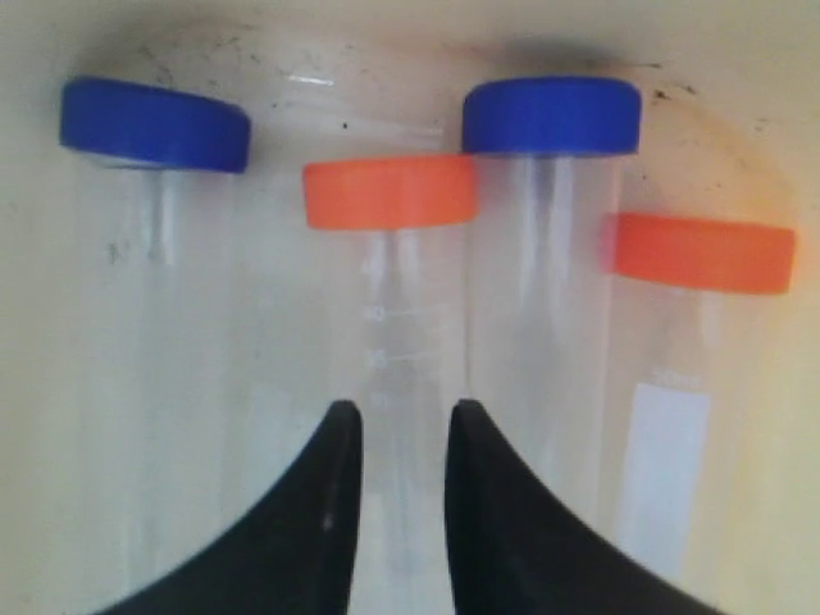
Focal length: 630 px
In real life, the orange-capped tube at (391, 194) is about 0.035 m long.
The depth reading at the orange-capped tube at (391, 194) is 0.116 m.
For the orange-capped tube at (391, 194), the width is 0.013 m.
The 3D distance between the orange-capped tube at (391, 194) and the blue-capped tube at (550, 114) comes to 0.031 m.
